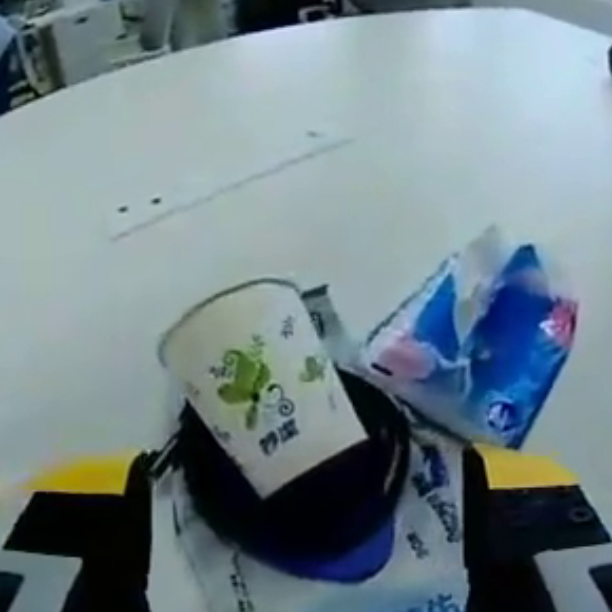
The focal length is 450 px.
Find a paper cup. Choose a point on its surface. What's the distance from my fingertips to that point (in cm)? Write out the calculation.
Where the fingertips would meet: pixel (285, 438), depth: about 12.4 cm
Paper cup: pixel (252, 364), depth: about 17.0 cm
Ahead = object depth - fingertip depth = 17.0 - 12.4 = 4.6 cm
Right of the fingertips: about -1.4 cm
Down from the fingertips: about -1.3 cm
Straight-line distance = sqrt(ahead^2 + right^2 + down^2) = sqrt(4.6^2 + (-1.4)^2 + (-1.3)^2) = 5.0 cm
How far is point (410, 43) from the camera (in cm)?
85.3
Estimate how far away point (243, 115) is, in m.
0.558
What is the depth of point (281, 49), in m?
0.824
